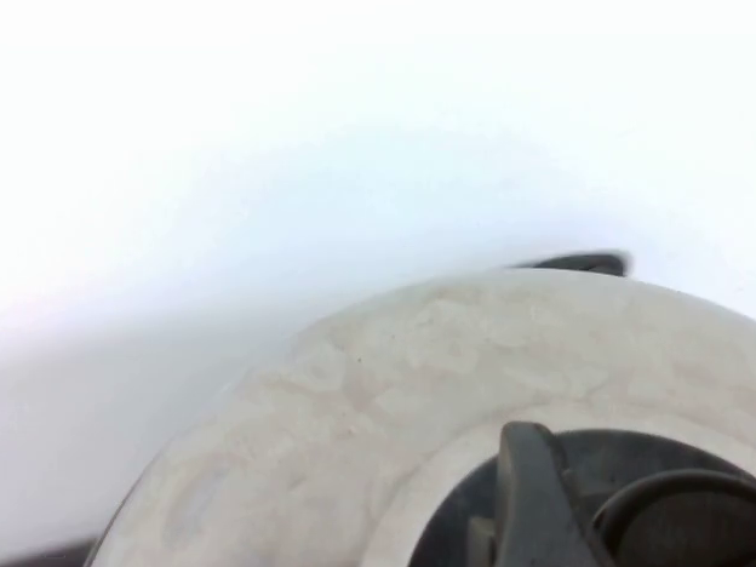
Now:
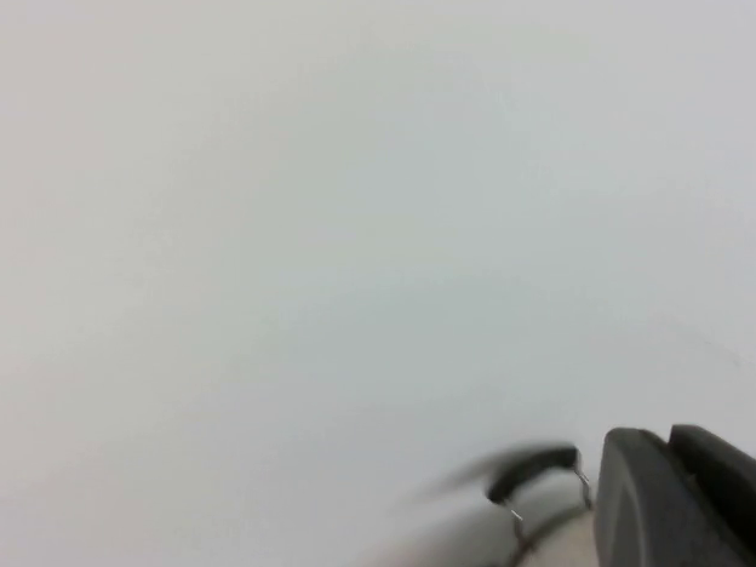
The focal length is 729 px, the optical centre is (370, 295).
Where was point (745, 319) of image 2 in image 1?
out of view
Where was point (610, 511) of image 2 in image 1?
on the gripper
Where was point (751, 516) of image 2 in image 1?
on the gripper
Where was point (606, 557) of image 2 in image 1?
on the gripper
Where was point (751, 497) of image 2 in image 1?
on the gripper
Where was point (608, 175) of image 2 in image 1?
out of view
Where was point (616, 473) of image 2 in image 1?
on the gripper
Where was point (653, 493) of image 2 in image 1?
on the gripper
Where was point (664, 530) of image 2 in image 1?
on the gripper
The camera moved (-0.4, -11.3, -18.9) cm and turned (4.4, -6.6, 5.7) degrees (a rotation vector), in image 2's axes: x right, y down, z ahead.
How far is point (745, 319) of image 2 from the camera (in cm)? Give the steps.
In image 1: out of view, so can't triangulate
Depth: about 59.0 cm
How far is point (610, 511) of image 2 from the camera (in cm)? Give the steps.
In image 1: it moves with the camera, so can't triangulate
Depth: about 10.6 cm
